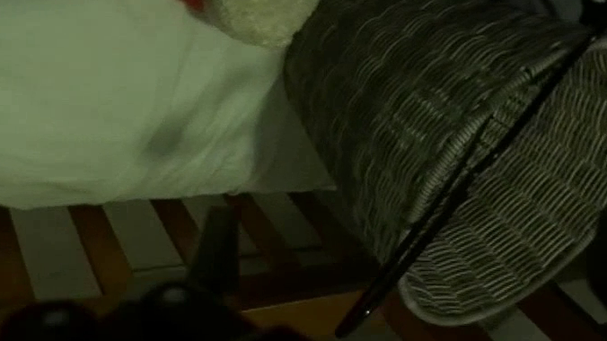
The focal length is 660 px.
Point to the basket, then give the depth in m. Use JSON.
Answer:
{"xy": [392, 93], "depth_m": 0.526}

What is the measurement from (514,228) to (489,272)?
2.22 inches

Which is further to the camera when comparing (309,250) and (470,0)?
(309,250)

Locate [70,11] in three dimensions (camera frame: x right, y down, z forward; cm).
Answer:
(-20.1, -13.7, 56.1)

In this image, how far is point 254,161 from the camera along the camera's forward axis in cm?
76.1

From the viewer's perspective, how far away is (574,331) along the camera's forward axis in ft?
3.135

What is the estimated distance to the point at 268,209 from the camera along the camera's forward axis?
2.894 ft

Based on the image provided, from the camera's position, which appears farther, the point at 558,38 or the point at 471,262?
the point at 471,262

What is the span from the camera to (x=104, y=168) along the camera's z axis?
667 mm

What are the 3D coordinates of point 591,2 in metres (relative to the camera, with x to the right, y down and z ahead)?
(0.310, -0.182, 0.714)

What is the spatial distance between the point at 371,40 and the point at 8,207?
0.419m

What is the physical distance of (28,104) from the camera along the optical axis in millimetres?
595

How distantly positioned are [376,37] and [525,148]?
0.216 metres

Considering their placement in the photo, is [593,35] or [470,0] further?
[470,0]

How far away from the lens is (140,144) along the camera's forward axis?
2.192ft

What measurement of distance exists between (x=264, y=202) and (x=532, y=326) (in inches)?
18.34

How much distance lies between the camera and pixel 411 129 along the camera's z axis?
1.624 feet

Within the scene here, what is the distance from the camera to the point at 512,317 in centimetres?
103.0

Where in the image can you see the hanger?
(454, 187)
